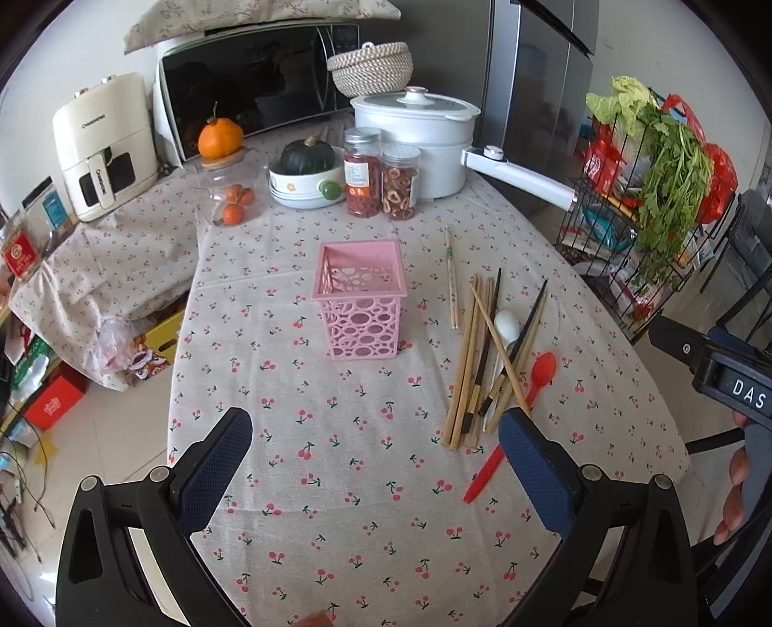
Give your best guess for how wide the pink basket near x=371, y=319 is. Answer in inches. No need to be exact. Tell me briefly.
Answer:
The pink basket near x=371, y=319 measures 3 inches across.
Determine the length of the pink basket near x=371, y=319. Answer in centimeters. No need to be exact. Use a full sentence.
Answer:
From one end to the other, the pink basket near x=371, y=319 is roughly 12 centimeters.
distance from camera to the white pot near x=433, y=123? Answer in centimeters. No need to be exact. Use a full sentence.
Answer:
The distance between the lens and the white pot near x=433, y=123 is 38 centimeters.
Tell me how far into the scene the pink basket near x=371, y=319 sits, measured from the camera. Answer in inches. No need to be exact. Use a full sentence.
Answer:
The pink basket near x=371, y=319 appears at a camera distance of 10 inches.
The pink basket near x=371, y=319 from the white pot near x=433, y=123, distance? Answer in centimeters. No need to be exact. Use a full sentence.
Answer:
A straight line from the pink basket near x=371, y=319 to the white pot near x=433, y=123 would be 34 centimeters long.
